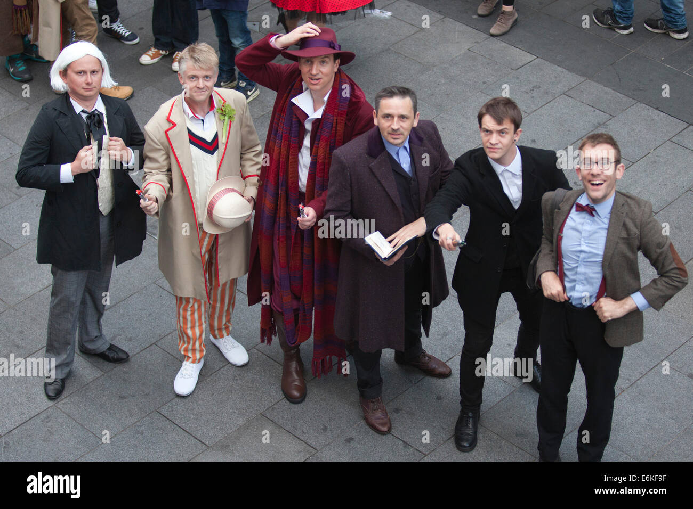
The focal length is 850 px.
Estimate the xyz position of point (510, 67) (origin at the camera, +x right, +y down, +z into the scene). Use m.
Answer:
(1.57, -1.79, 8.19)

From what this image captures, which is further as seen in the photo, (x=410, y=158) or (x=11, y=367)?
(x=11, y=367)

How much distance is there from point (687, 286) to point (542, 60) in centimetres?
323

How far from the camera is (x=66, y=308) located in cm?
515

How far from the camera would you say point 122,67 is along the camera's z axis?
339 inches

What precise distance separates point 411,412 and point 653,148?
11.4 ft

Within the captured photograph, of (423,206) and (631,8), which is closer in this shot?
(423,206)

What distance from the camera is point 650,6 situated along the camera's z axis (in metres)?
9.07

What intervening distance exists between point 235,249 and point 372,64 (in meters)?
3.88

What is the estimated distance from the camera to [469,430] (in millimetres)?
4922

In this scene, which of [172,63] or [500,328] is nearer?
[500,328]

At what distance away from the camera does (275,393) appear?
5.34 meters

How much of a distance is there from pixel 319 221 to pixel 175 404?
157 cm

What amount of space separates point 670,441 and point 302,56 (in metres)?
2.96

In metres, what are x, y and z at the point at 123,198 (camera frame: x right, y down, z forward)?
(-1.28, -0.32, 4.92)

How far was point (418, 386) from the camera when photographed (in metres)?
5.37

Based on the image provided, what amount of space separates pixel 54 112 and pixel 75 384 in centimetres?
177

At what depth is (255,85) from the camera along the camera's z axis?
8.09 meters

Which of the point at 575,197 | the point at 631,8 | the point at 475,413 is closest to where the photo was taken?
the point at 575,197

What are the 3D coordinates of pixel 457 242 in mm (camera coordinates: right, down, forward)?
(523, -57, 4039)

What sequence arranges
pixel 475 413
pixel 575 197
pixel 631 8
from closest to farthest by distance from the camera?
pixel 575 197 < pixel 475 413 < pixel 631 8

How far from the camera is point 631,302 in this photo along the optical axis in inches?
156

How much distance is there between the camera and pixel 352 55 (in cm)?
461
